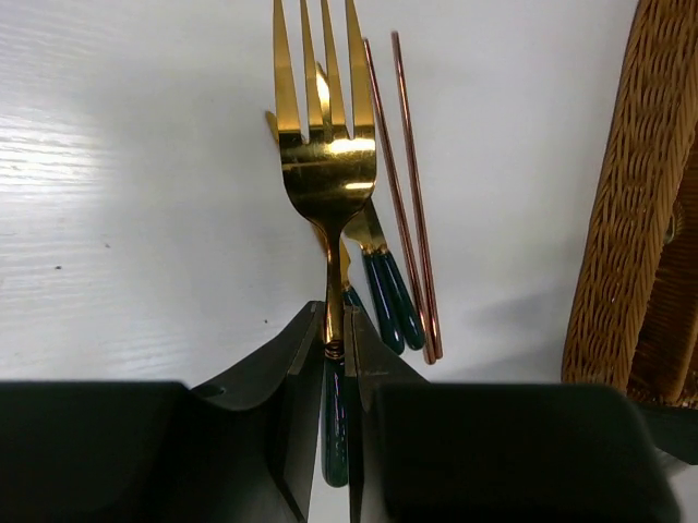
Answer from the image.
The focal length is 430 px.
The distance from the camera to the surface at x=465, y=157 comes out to 11.8 inches.
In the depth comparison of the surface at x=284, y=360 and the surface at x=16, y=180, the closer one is the surface at x=284, y=360.
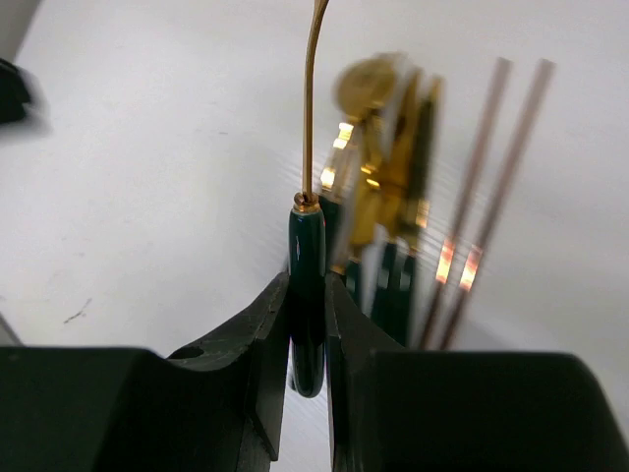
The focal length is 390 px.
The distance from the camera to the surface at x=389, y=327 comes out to 9.2 inches.
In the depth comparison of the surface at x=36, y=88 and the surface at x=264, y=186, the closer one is the surface at x=264, y=186.
